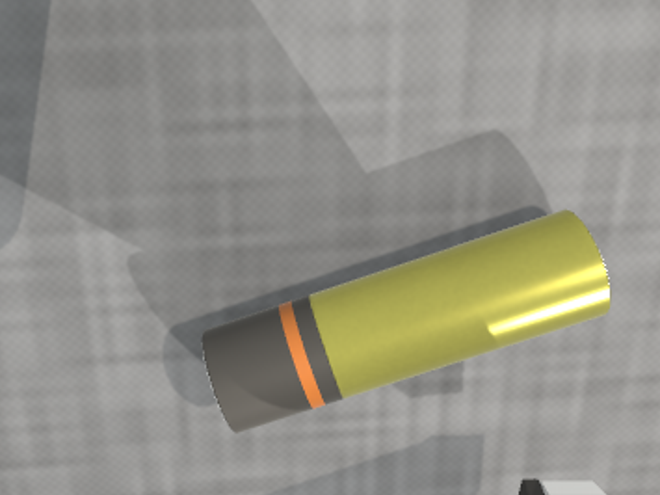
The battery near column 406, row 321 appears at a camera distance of 9.8 centimetres.
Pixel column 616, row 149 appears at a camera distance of 10.7 centimetres.
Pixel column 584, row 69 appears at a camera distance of 10.2 centimetres.
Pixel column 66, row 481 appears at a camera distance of 11.6 centimetres.
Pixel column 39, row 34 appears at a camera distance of 9.0 centimetres.
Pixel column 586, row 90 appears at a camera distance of 10.3 centimetres.
